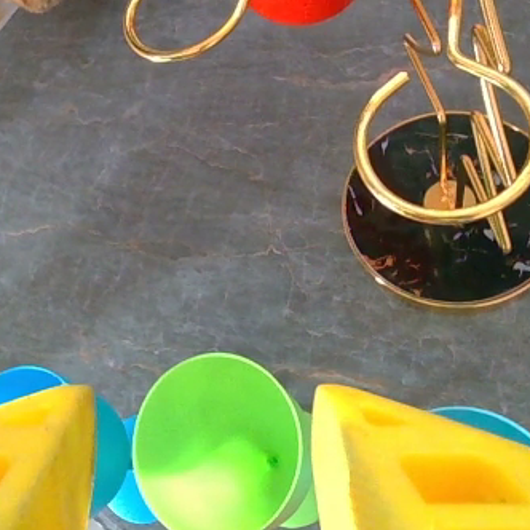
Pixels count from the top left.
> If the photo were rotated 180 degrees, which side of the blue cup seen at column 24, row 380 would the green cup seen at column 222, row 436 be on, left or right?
left
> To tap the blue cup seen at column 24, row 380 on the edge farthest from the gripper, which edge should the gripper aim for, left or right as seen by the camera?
left
